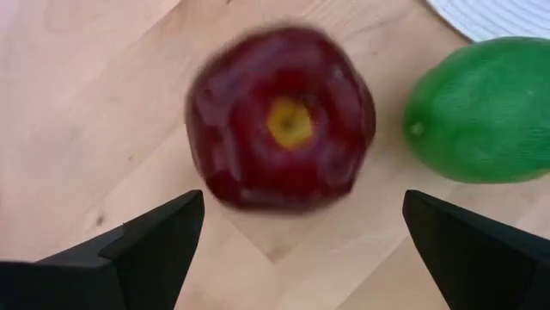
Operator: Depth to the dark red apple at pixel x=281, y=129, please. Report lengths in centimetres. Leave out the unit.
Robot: 8.3
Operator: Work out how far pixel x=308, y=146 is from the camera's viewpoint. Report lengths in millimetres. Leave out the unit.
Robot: 83
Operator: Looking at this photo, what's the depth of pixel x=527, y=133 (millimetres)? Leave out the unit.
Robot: 109
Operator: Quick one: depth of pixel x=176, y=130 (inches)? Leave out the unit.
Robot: 5.9
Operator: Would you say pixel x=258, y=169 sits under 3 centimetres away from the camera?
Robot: No.
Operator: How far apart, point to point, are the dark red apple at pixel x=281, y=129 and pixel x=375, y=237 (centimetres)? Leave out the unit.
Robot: 11.5
